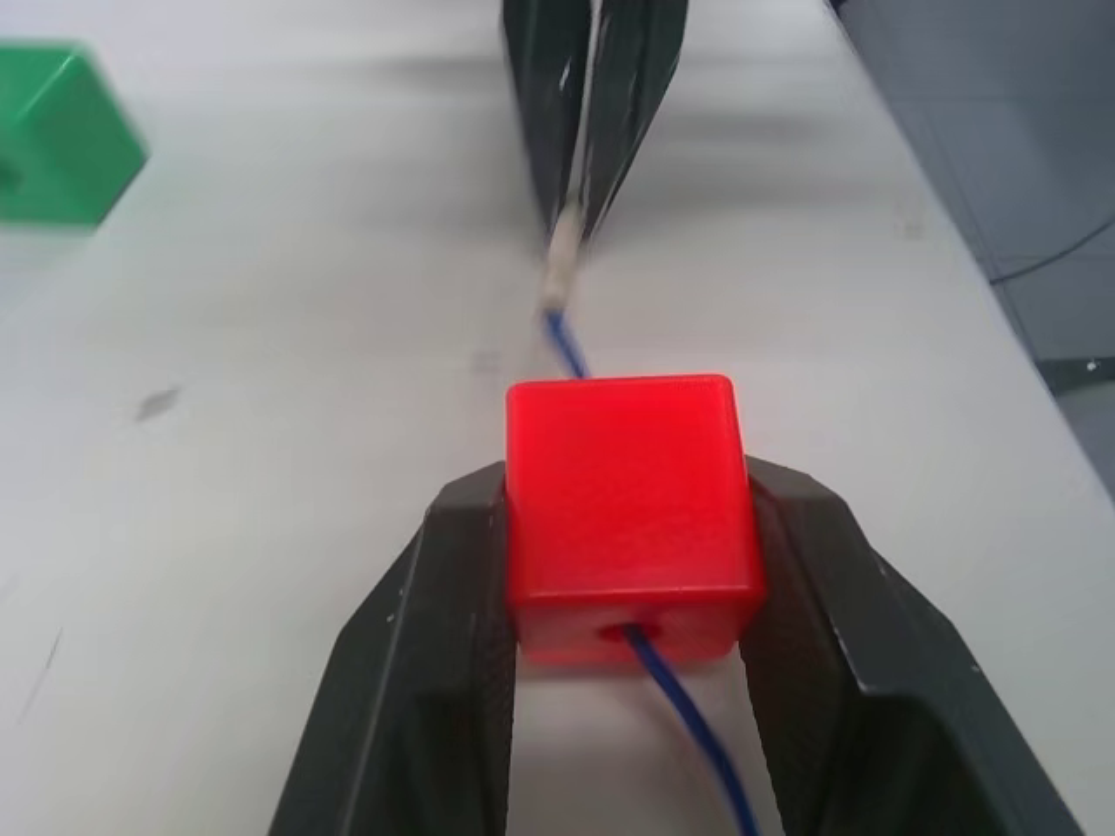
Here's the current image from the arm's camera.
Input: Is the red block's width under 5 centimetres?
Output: yes
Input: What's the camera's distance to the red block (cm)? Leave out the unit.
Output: 8.0
